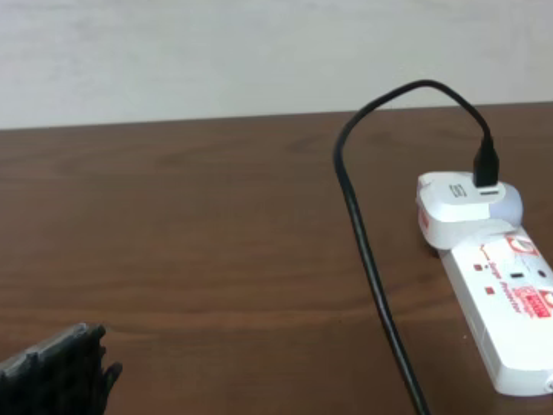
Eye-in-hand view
| camera range to the plain white wall located at x=236, y=8 (inches) | 21 |
| camera range to the point at x=308, y=167 (inches) | 20 |
| camera range to the point at x=32, y=310 (inches) | 14 |
